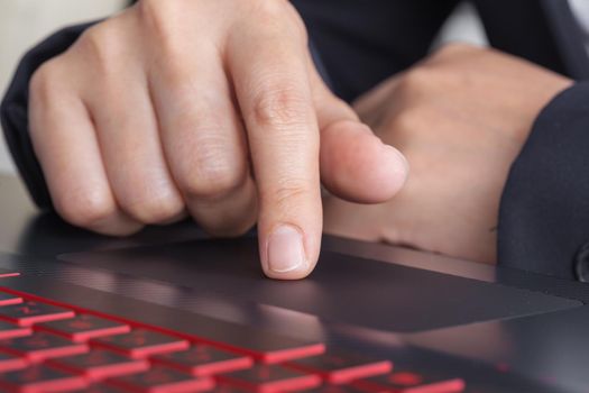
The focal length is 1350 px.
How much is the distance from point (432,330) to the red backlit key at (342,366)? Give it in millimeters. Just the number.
34
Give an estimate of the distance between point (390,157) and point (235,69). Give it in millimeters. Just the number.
56
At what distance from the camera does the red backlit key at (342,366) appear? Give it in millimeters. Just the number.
260
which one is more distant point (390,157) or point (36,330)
point (390,157)
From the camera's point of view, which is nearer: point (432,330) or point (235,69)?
point (432,330)
